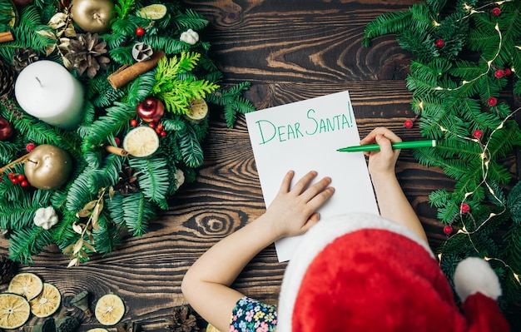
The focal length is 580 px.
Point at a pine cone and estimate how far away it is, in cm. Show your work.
Position in the image: (87, 54)
Endpoints: (78, 34), (96, 73)
Apparent size = √((96 - 78)² + (73 - 34)²) = 43 px
Physical size ≈ 6.9 cm
Depth = focal length × physical size / apparent size = 580 × 6.9 / 43 = 93.1 cm
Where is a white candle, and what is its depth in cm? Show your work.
Position in the image: (50, 94)
Endpoints: (22, 70), (81, 120)
Apparent size = √((81 - 22)² + (120 - 70)²) = 77 px
Physical size ≈ 12.1 cm
Depth = focal length × physical size / apparent size = 580 × 12.1 / 77 = 91.1 cm
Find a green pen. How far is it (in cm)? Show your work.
Position in the image: (394, 145)
Endpoints: (337, 150), (435, 142)
Apparent size = √((435 - 337)² + (150 - 142)²) = 98 px
Physical size ≈ 17.2 cm
Depth = focal length × physical size / apparent size = 580 × 17.2 / 98 = 101.8 cm
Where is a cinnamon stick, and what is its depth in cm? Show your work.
Position in the image: (134, 71)
Endpoints: (109, 82), (166, 54)
Apparent size = √((166 - 109)² + (82 - 54)²) = 64 px
Physical size ≈ 10.3 cm
Depth = focal length × physical size / apparent size = 580 × 10.3 / 64 = 93.3 cm
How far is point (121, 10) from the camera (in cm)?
94.2
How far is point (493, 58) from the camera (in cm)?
102.0
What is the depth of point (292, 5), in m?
1.074
